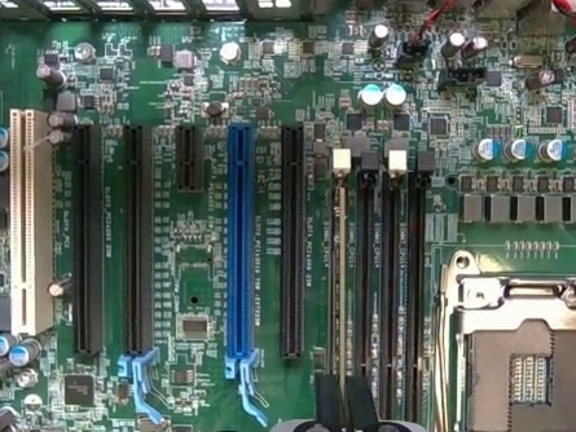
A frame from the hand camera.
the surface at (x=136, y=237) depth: 20.5 centimetres
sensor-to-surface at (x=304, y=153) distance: 20.4 centimetres
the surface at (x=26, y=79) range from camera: 20.6 centimetres
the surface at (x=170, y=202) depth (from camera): 20.7 centimetres
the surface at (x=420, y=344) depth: 20.4 centimetres
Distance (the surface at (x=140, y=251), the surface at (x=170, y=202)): 2.3 centimetres
